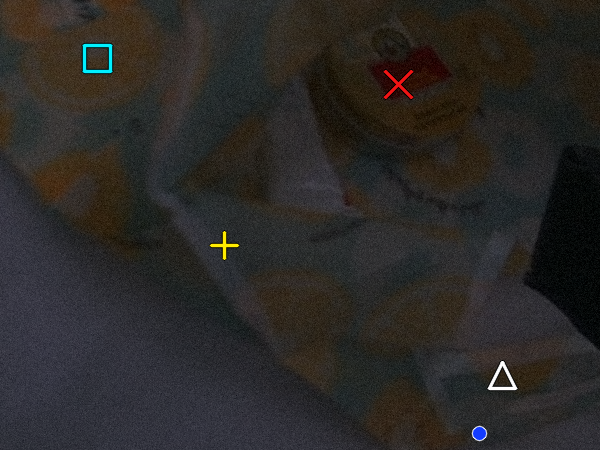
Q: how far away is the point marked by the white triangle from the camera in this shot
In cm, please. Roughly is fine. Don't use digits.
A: twenty-three centimetres
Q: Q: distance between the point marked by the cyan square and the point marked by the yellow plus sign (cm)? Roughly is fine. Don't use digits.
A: ten centimetres
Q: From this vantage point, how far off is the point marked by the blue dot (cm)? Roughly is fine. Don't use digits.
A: twenty-two centimetres
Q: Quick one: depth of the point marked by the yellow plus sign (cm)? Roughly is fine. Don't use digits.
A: fifteen centimetres
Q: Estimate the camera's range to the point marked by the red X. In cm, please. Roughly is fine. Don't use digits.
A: twenty-four centimetres
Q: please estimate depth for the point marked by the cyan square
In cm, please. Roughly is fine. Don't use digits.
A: twenty centimetres
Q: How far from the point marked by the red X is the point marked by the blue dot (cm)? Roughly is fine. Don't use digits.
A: fourteen centimetres
